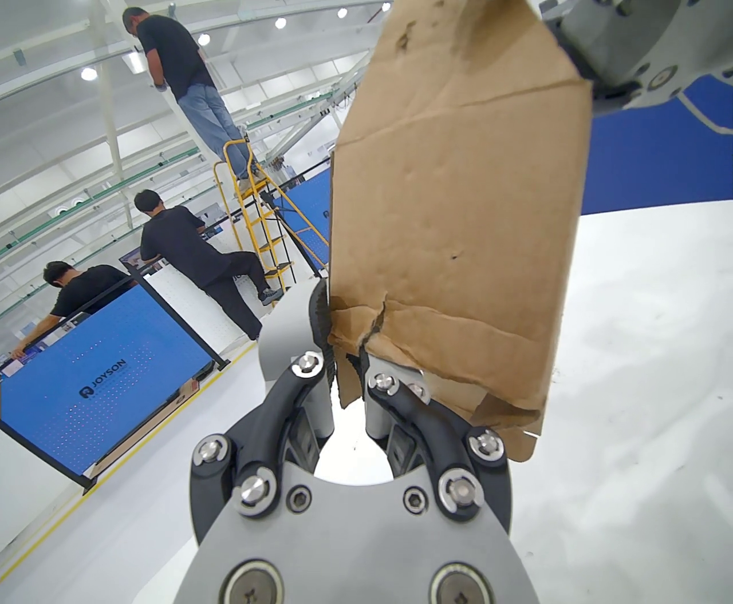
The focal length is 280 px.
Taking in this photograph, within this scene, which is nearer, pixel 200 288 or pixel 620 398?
pixel 620 398

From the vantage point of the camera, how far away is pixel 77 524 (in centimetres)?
167.8

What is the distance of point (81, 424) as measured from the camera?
1.99 metres

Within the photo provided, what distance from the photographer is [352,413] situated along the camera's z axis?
42.5 cm

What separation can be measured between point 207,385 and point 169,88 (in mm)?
2517

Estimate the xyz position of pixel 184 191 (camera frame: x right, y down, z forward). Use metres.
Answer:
(-3.730, -2.550, 5.792)

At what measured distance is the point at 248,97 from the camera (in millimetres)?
5147

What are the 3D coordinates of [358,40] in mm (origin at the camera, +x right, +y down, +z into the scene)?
(41, -5567, 5382)

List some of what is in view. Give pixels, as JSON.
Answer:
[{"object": "carton", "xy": [452, 227]}]

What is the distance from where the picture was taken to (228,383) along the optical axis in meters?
2.30

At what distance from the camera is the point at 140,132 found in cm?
478.2

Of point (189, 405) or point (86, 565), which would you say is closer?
point (86, 565)

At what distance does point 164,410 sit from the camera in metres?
2.35

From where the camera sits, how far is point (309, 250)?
3063mm

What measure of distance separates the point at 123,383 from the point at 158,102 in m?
5.11

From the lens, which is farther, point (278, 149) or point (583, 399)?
point (278, 149)

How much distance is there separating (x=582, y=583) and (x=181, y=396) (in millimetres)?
2954

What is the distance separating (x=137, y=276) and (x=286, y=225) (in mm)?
1421
